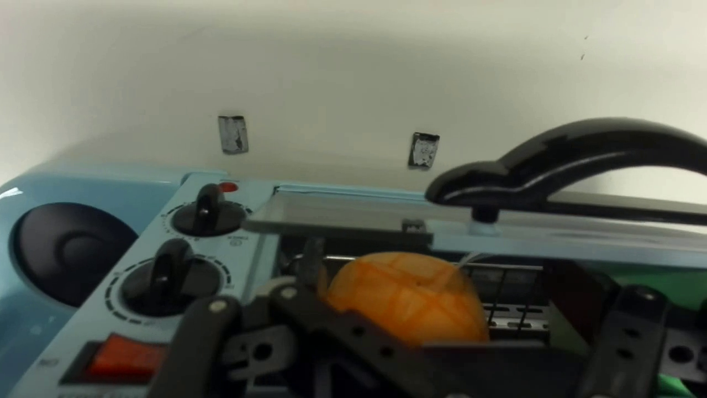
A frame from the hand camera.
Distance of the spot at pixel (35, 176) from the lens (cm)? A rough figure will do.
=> about 24 cm
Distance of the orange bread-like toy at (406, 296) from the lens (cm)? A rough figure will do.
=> about 17 cm
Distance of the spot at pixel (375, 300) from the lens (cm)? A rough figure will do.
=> about 17 cm
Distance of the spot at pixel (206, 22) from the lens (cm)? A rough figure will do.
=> about 25 cm
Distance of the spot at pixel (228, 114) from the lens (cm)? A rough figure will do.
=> about 27 cm
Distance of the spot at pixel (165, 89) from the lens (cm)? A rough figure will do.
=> about 26 cm
